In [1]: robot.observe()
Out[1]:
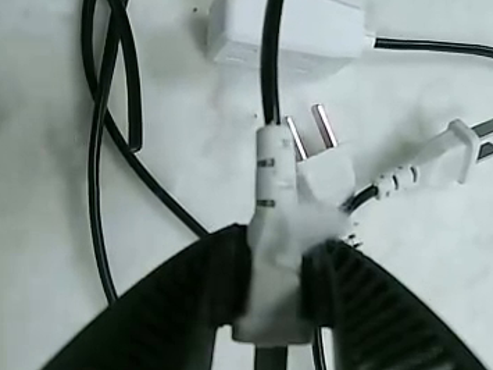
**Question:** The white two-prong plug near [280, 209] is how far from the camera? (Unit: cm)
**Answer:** 13.4 cm

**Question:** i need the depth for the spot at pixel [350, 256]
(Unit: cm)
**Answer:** 12.8 cm

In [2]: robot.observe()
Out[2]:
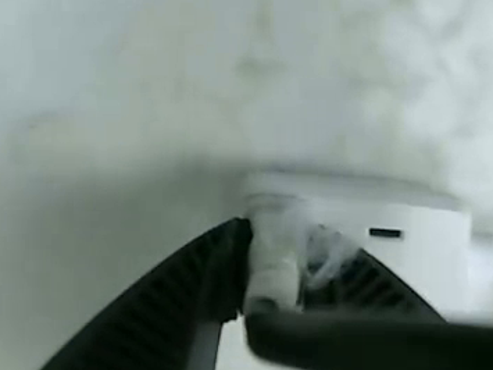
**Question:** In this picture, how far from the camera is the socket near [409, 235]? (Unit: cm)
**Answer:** 12.4 cm

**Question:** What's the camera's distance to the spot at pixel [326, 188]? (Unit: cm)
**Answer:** 12.8 cm

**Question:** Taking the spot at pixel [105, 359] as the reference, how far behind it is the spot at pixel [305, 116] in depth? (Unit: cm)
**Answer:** 3.6 cm

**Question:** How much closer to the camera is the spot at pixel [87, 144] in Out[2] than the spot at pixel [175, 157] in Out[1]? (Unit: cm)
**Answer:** 7.7 cm

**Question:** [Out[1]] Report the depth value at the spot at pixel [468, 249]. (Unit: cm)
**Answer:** 22.3 cm

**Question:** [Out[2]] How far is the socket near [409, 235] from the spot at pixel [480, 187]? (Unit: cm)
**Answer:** 2.2 cm

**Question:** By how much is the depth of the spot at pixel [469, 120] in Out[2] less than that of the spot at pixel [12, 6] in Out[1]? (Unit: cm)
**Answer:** 8.6 cm

